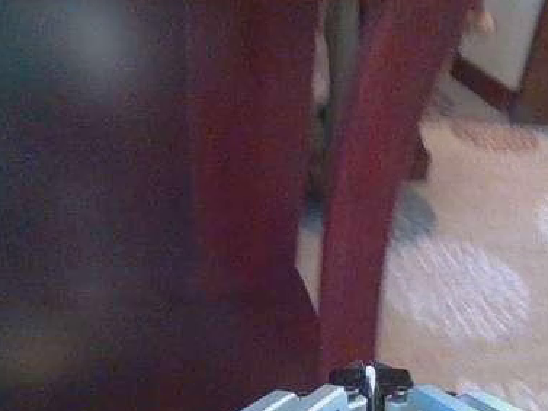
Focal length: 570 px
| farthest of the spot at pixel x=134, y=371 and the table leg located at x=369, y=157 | The spot at pixel x=134, y=371. |
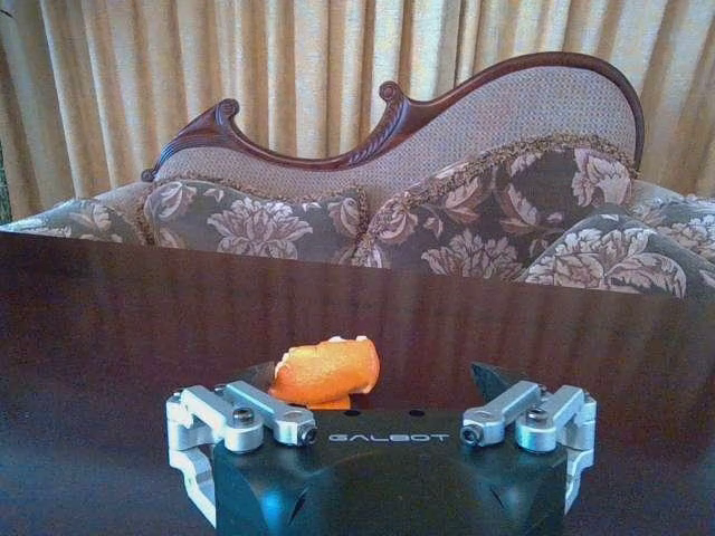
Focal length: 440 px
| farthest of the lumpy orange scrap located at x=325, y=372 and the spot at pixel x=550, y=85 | The spot at pixel x=550, y=85. |
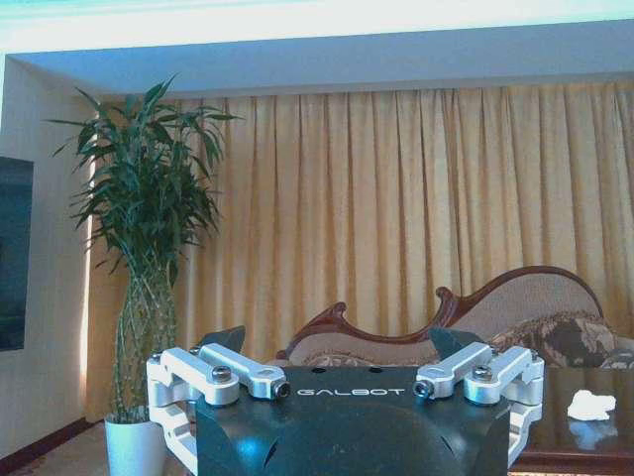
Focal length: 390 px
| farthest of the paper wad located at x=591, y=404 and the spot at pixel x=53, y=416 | The spot at pixel x=53, y=416. |
